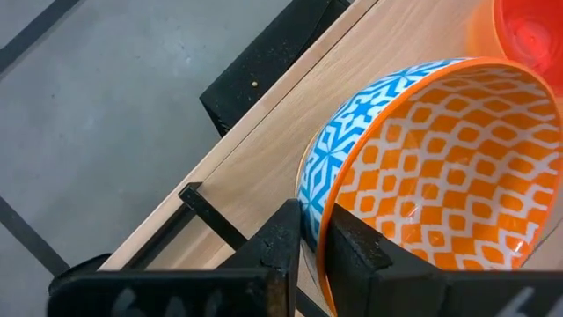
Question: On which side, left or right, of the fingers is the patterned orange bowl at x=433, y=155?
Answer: Right

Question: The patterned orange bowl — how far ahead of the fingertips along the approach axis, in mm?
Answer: 46 millimeters

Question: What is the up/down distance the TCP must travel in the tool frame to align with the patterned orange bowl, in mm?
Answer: Up by 7 millimeters

